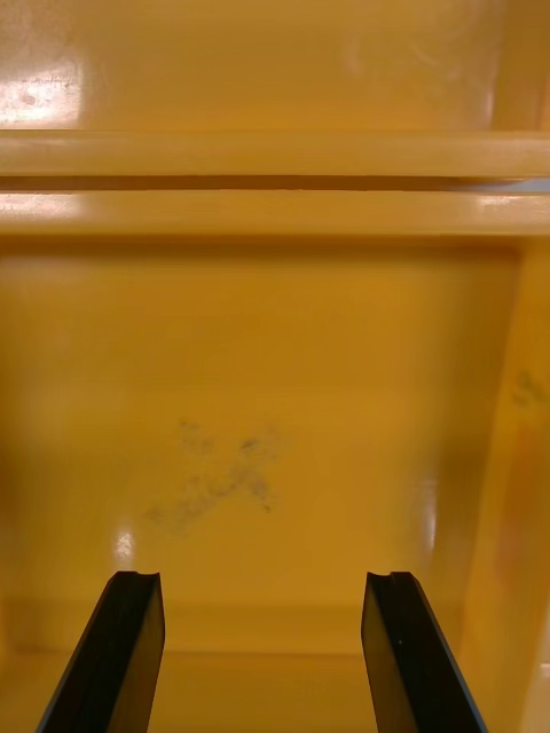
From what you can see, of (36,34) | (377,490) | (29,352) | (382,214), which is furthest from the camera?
(377,490)

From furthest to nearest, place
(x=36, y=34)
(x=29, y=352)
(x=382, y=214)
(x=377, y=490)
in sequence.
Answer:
1. (x=377, y=490)
2. (x=29, y=352)
3. (x=36, y=34)
4. (x=382, y=214)

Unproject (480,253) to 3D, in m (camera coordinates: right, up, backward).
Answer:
(0.109, 0.057, -0.227)

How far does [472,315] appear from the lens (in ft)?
0.773

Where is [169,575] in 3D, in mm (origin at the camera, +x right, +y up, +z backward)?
(-60, -131, -282)

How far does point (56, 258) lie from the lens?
23.0cm

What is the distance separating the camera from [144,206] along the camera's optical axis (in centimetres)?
16.1

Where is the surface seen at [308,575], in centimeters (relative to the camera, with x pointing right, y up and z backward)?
(2.7, -13.1, -28.1)

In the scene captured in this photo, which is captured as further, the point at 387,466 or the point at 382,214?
the point at 387,466

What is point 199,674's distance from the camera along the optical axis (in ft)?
0.936

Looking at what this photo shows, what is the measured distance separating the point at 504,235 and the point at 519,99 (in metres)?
0.094

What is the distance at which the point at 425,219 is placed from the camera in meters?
0.159

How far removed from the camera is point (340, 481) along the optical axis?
0.864 feet

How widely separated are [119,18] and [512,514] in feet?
1.012

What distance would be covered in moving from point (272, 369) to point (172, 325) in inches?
2.27

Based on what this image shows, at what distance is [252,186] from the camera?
159mm

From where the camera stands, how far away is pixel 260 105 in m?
0.207

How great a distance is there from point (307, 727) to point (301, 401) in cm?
19.1

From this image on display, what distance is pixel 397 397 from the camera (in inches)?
9.80

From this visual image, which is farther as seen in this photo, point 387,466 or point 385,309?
point 387,466

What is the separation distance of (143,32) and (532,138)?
168mm

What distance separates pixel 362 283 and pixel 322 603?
20.2 centimetres

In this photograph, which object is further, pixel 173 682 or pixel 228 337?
pixel 173 682
